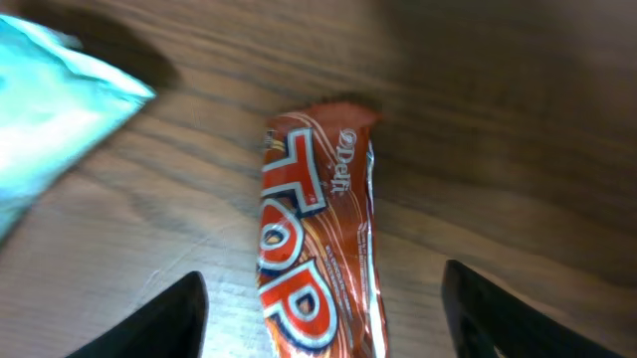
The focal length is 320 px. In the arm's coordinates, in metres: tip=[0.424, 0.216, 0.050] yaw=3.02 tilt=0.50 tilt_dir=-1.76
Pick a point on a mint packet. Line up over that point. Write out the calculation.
Mint packet: pixel (70, 97)
Going straight down, the gripper lands at: (312, 270)
Gap right in the picture ≈ -0.086 m
Gap up in the picture ≈ 0.064 m
Picture right, in the arm's axes = (cos(yaw), sin(yaw)) = (cos(3.02), sin(3.02)) = (-0.993, 0.121)
Picture up, in the arm's axes = (-sin(yaw), cos(yaw)) = (-0.121, -0.993)
Move = gap right · picture right + gap up · picture up = -0.086 · (-0.993, 0.121) + 0.064 · (-0.121, -0.993) = (0.078, -0.074) m
New position = tip + move = (0.424, 0.216) + (0.078, -0.074) = (0.502, 0.142) m
Length of the move = √(0.078² + (-0.074)²) = 0.108 m
Already lined up (within 0.02 m)? 0.108 ≥ 0.02, so no
